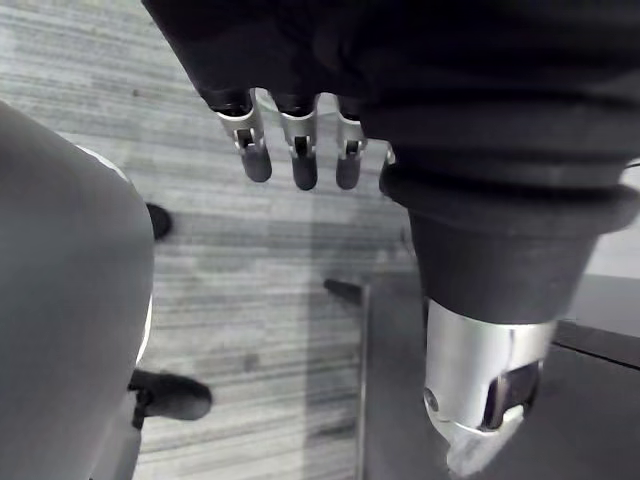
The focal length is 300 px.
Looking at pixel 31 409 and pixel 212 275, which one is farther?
pixel 212 275

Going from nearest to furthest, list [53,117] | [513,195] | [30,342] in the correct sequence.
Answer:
[513,195] → [30,342] → [53,117]

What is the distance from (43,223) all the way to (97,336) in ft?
0.186

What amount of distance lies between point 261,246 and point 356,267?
228 mm

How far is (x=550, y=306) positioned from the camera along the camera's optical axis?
0.234 ft

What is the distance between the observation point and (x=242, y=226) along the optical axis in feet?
1.978

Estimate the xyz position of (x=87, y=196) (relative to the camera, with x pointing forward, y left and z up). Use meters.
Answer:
(0.149, 0.120, 0.026)

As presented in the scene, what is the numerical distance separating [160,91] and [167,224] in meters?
0.239

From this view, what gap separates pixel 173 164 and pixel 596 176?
0.617 m

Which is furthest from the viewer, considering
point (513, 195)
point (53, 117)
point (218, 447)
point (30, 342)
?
point (218, 447)

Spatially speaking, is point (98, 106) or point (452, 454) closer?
point (452, 454)

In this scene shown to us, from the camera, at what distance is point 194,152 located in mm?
567

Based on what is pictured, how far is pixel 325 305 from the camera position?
2.228 feet

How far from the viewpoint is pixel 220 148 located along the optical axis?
585 mm

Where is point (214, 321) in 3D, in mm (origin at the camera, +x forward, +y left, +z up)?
(584, 223, -138)

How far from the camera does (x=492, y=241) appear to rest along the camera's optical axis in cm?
6.7

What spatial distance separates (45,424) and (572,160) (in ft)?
0.603

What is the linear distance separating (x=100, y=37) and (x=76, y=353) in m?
0.619

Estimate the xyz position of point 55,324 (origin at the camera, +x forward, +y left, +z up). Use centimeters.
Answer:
(11.8, 10.8, -2.9)

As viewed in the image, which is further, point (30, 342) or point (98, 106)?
point (98, 106)

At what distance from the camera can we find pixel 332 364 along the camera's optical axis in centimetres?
68.7

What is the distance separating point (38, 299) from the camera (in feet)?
0.364

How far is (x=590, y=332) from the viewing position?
7.00 inches
